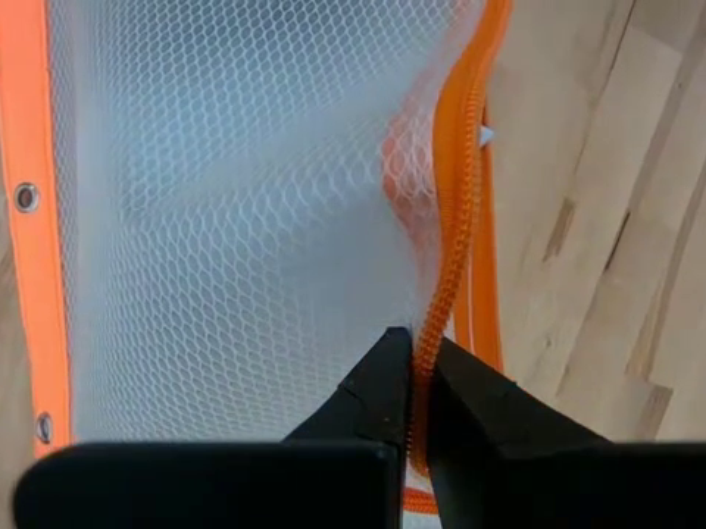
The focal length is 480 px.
What's the as-the-crow-flies distance from the spot at pixel (x=603, y=174) to the spot at pixel (x=622, y=426)?
1) 16.9 centimetres
2) 8.0 centimetres
3) 3.8 centimetres
4) 35.6 centimetres

1

Find the distance between the spot at pixel (x=412, y=413) and the camera.
1) 9.0 centimetres
2) 16.6 centimetres
3) 30.8 centimetres
4) 56.9 centimetres

1

Estimate the camera's range to the spot at pixel (x=555, y=396).
1) 45.9 centimetres
2) 12.7 centimetres
3) 19.5 centimetres
4) 29.9 centimetres

4

Where along the depth axis is the spot at pixel (x=552, y=259), counting from the camera?
1) 119.9 centimetres
2) 29.0 centimetres
3) 58.9 centimetres

2

How far does the camera sit from the spot at pixel (x=622, y=426)?
1) 31.1 centimetres
2) 20.2 centimetres
3) 74.2 centimetres
4) 48.0 centimetres

1

